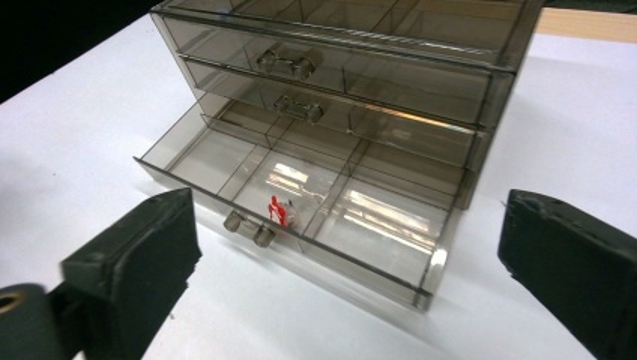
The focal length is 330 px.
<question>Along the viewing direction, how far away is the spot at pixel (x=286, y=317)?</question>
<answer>about 186 mm</answer>
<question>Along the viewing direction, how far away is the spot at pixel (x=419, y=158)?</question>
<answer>about 235 mm</answer>
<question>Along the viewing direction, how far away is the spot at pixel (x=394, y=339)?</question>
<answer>about 170 mm</answer>
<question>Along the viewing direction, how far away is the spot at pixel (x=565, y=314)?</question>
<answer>about 71 mm</answer>
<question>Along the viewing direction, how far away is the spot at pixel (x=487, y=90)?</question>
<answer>about 140 mm</answer>
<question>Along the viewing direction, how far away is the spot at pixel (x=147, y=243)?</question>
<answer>about 64 mm</answer>
